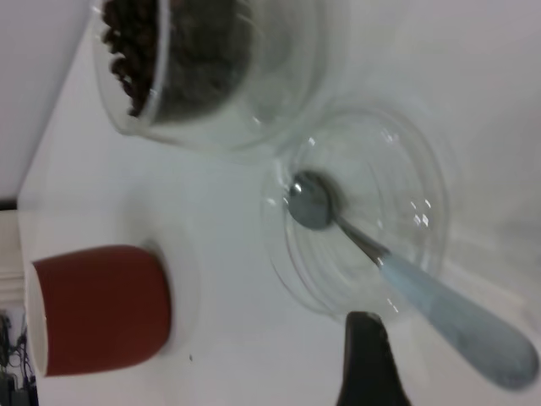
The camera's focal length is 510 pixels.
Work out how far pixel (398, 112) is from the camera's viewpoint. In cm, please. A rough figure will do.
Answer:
20
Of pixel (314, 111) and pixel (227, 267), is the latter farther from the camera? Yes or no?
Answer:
yes
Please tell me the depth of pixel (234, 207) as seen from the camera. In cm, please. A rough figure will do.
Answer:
30
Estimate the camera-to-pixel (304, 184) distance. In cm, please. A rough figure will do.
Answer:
24
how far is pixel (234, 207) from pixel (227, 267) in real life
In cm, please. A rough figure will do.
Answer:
4
